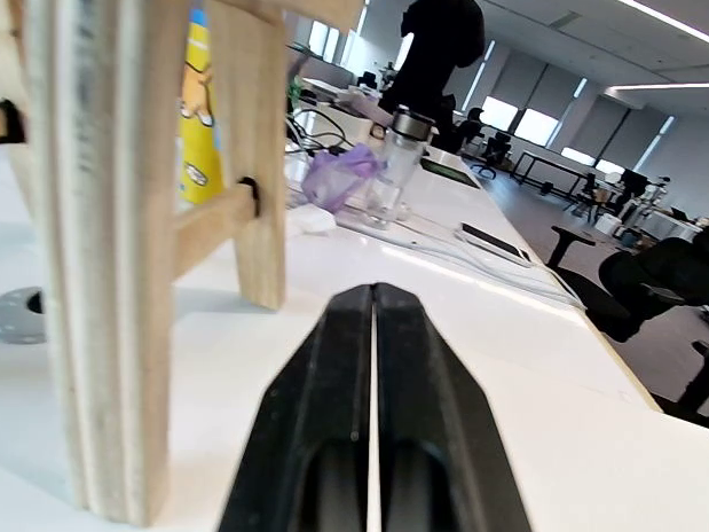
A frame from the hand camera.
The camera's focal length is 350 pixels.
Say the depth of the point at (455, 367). 6 centimetres
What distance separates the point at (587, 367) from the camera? 41 centimetres
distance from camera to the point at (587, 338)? 48 centimetres
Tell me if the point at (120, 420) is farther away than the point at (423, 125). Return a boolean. False
